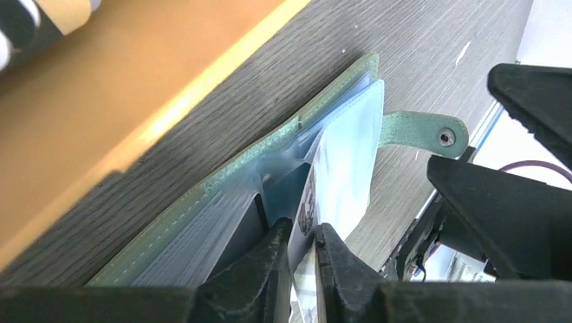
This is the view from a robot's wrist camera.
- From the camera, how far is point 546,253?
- About 16.6 cm
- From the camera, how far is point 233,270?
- About 8.9 cm
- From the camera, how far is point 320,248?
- About 10.6 cm
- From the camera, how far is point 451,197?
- About 18.1 cm
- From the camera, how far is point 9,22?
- About 4.3 cm
